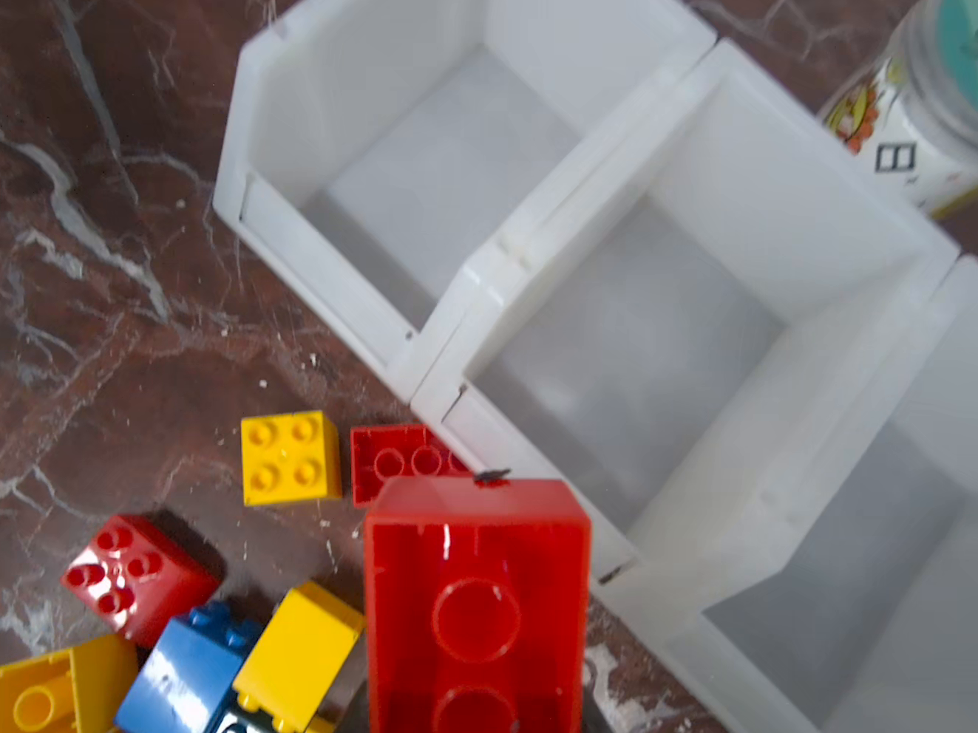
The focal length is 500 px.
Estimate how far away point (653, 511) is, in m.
0.229
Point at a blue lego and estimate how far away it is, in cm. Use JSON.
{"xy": [181, 690], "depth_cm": 18.4}
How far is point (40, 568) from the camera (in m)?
0.217
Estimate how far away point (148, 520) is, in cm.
22.4
